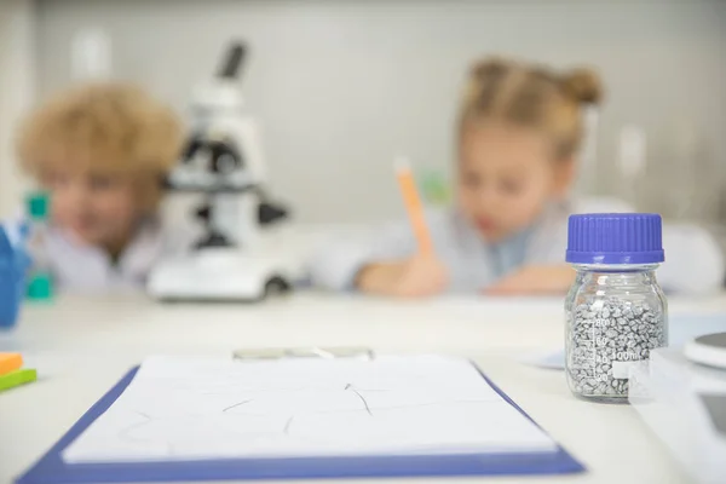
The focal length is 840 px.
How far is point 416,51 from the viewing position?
79.5 inches

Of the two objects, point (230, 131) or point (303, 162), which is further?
point (303, 162)

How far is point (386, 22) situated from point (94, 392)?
1.55m

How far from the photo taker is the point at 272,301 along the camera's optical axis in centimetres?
132

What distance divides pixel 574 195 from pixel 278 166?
0.70 metres

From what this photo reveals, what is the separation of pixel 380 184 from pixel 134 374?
1.40 m

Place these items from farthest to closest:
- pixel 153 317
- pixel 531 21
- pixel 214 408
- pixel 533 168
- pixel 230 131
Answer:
pixel 531 21 → pixel 533 168 → pixel 230 131 → pixel 153 317 → pixel 214 408

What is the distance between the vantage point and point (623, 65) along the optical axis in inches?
78.9

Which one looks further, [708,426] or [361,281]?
[361,281]

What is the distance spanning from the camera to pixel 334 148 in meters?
2.03

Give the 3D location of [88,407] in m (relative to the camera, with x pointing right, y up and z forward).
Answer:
(-0.19, -0.11, 0.57)

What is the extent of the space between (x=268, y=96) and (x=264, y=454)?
1.68m

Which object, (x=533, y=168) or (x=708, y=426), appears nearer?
(x=708, y=426)

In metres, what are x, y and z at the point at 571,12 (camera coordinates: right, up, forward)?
(0.49, 0.54, 2.00)

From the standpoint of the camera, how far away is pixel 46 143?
5.56 feet

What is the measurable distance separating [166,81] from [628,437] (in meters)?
1.74

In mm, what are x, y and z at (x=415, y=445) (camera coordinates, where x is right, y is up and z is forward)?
(28, -108, 448)

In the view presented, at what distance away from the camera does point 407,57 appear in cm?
202

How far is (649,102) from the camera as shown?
6.58 feet

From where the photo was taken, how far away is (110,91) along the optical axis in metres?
1.81

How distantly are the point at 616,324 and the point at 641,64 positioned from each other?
5.28 feet

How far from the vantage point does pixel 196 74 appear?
2037mm

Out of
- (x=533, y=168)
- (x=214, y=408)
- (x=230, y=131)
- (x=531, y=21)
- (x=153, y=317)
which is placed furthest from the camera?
(x=531, y=21)
